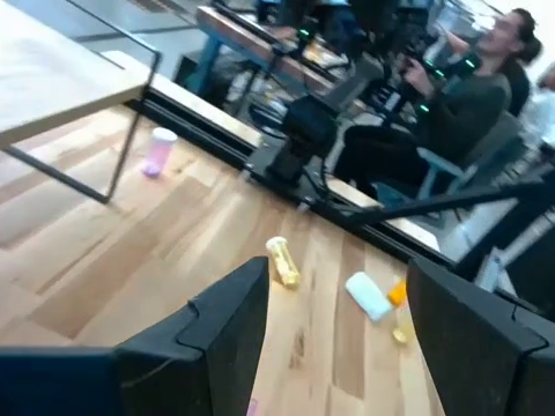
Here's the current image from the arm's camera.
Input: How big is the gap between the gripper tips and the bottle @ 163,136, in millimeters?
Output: It's 422 mm.
